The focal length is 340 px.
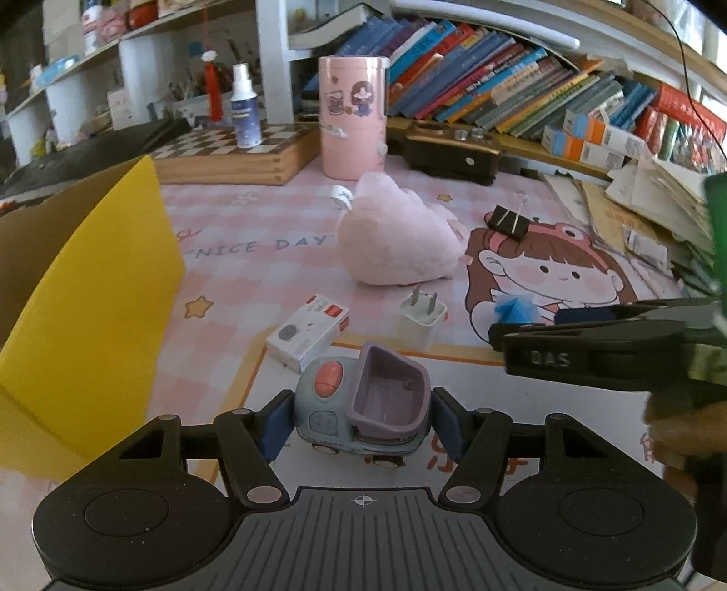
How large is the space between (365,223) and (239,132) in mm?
281

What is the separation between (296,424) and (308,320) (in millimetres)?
105

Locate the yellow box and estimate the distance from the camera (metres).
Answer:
[95,291], 0.142 metres

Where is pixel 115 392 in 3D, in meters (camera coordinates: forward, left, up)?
(0.151, 0.143, -0.045)

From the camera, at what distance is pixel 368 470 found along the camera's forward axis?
6.66 inches

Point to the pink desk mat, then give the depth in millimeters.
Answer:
(255, 237), 319 millimeters

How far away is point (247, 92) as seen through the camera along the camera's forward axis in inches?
13.26

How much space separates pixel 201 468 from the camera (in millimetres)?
161

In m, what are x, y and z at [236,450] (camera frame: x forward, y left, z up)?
(0.076, 0.032, -0.034)

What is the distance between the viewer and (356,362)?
132 mm

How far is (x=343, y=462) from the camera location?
0.565ft

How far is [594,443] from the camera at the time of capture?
7.0 cm

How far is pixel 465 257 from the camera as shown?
0.299 metres

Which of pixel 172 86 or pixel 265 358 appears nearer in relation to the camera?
pixel 265 358

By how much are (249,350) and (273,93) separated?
0.439 meters

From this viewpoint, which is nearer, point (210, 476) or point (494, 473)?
point (494, 473)

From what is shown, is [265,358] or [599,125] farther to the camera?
[599,125]

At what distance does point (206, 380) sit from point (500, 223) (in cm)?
31.0

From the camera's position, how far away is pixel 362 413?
121 millimetres
